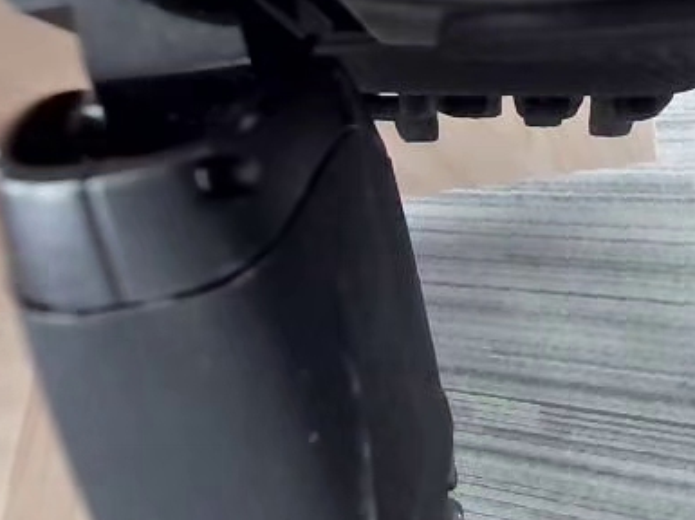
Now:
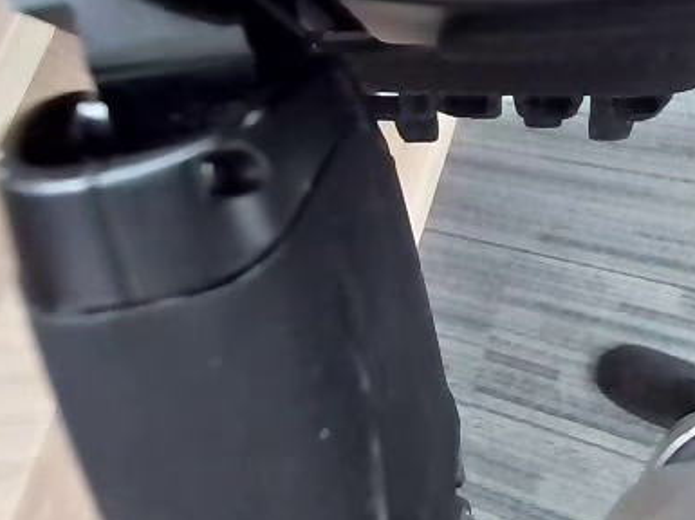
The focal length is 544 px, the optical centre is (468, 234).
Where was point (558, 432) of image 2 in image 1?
out of view
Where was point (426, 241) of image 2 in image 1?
hidden
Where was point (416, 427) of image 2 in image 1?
on the gripper
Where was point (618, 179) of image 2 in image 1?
[475, 292]
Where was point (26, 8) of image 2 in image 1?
on the gripper
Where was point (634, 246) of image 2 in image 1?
[496, 359]
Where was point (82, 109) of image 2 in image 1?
on the gripper
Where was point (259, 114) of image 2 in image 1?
on the gripper
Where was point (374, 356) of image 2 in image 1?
on the gripper
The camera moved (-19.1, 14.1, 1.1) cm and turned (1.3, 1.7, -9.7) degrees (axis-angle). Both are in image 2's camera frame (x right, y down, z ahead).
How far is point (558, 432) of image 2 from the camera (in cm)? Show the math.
Match in image 1: out of view, so can't triangulate
Depth by eye ≈ 56.6 cm
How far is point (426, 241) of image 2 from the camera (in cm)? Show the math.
Match in image 1: hidden, so can't triangulate
Depth by eye ≈ 66.4 cm
